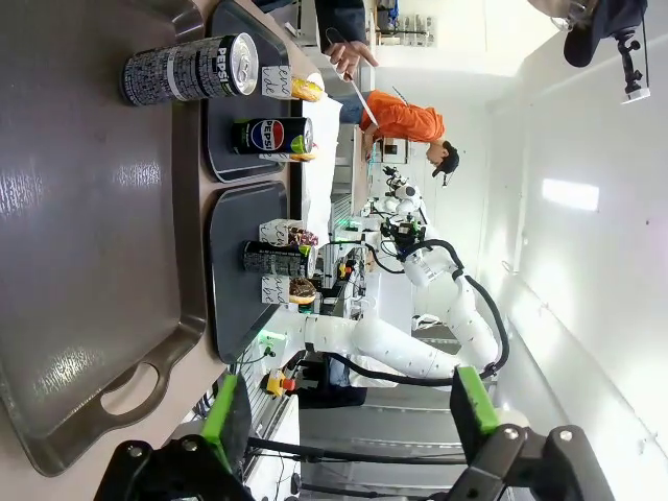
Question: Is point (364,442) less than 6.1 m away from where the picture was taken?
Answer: Yep.

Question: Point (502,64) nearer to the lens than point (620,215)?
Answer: Nope.

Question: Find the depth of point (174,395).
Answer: 0.40 m from the camera.

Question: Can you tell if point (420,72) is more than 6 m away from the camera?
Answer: Nope.

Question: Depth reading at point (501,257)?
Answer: About 3.26 m from the camera.

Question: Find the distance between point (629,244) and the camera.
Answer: Somewhere near 1.54 m.

